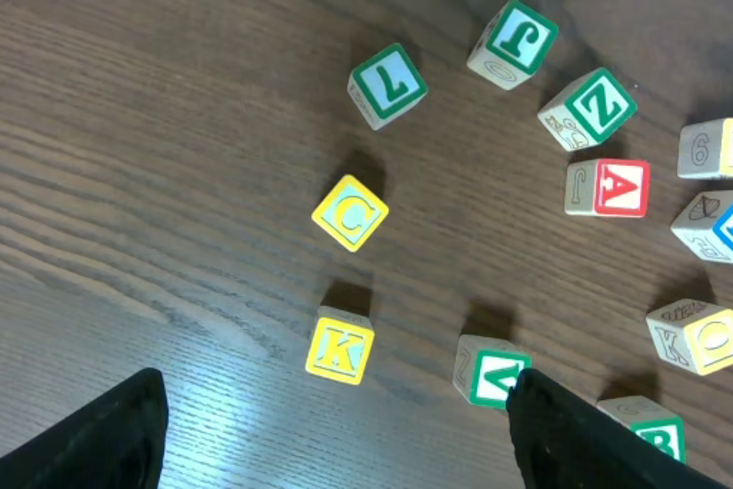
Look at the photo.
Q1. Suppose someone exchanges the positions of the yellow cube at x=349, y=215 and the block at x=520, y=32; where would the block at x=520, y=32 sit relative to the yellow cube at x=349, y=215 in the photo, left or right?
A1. left

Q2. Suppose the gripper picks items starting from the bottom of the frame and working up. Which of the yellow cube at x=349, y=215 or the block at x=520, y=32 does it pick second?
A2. the block

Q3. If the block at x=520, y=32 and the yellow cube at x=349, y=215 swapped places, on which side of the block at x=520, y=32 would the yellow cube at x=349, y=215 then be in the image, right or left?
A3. right

